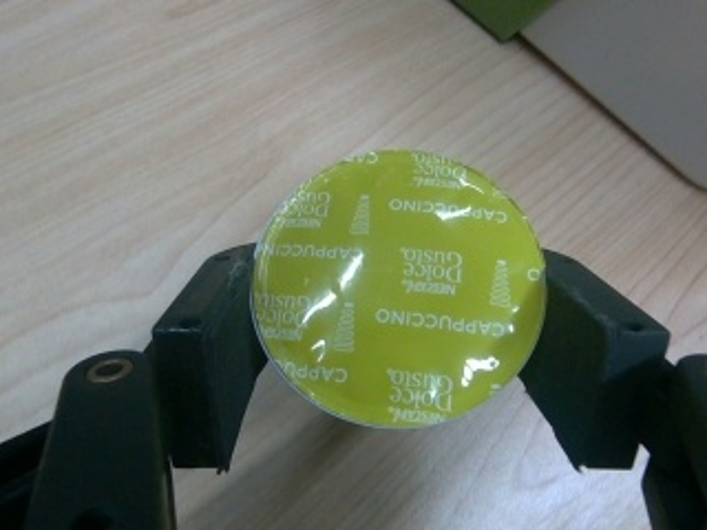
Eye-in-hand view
Tell me how far into the scene point (500, 303) sits, measured from the camera.
A) 8.1 cm B) 2.0 cm C) 4.0 cm D) 1.0 cm

A

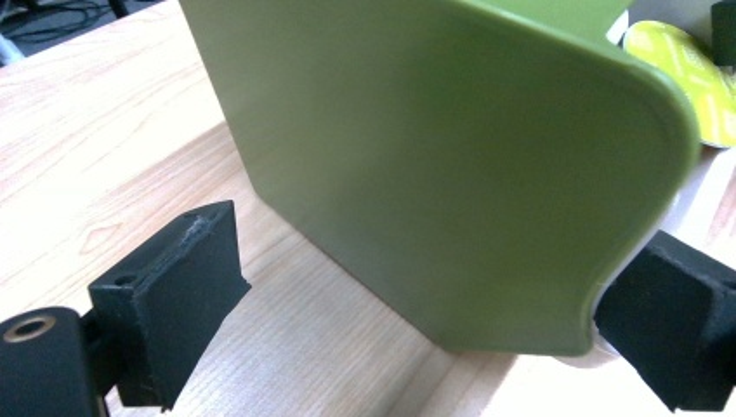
Tell me how far into the scene point (174, 299) sits, measured from the camera.
A) 7.0 cm B) 2.7 cm C) 4.4 cm

A

